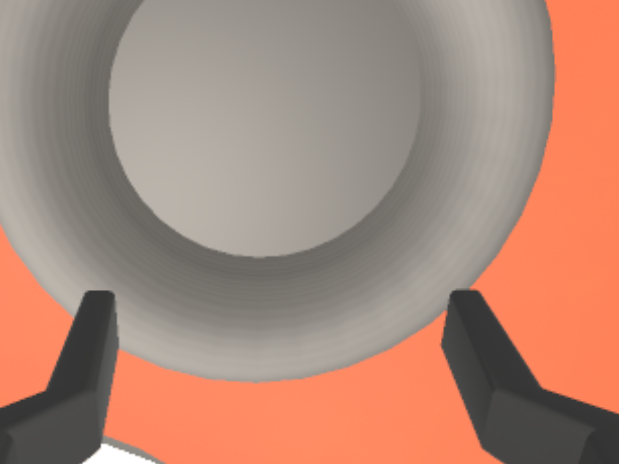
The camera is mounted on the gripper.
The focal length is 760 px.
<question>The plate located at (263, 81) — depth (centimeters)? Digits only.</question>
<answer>20.7</answer>
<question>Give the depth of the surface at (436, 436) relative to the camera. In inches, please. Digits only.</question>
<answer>10.1</answer>
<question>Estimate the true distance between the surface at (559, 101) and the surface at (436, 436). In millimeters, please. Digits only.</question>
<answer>112</answer>
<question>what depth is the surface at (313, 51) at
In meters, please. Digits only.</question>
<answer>0.208</answer>
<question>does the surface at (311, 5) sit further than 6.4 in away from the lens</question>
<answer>yes</answer>
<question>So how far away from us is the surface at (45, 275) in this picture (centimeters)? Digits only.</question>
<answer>19.6</answer>
